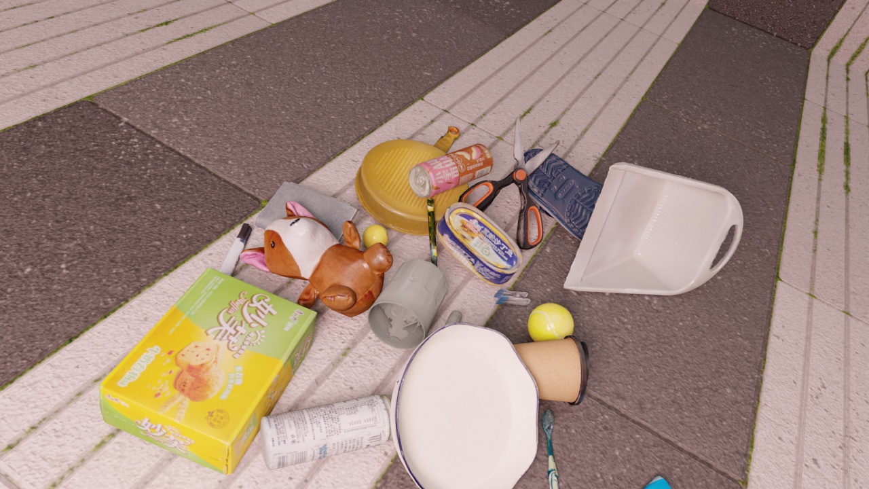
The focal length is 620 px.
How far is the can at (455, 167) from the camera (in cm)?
104.6
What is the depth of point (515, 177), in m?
1.050
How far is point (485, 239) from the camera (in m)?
0.960
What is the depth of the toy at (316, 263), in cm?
86.6
